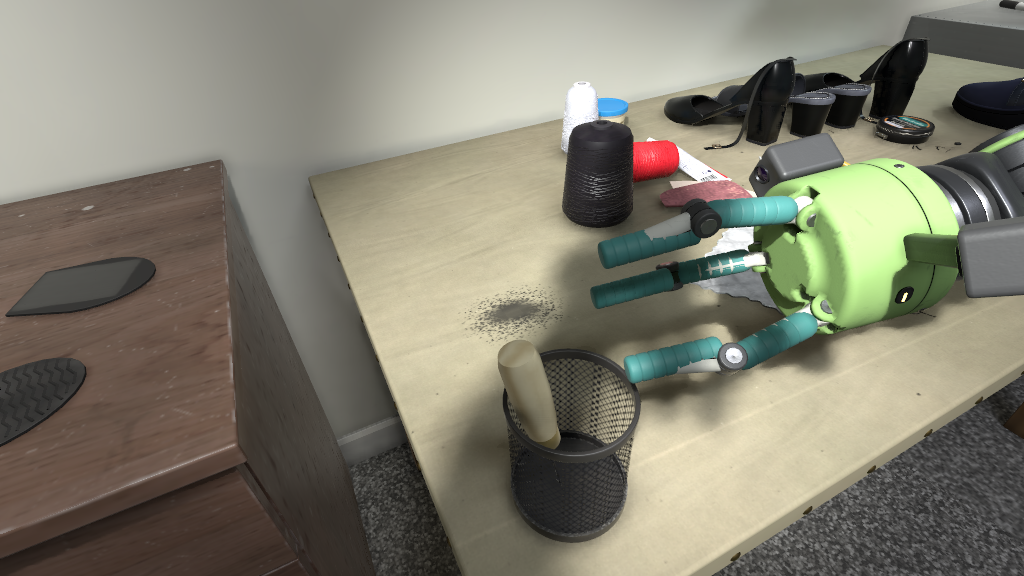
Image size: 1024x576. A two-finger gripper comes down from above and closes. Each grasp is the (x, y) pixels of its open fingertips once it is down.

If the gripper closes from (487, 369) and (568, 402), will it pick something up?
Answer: Yes

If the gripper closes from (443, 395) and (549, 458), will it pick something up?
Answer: No

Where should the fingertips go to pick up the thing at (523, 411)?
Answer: [[485, 379], [566, 384]]

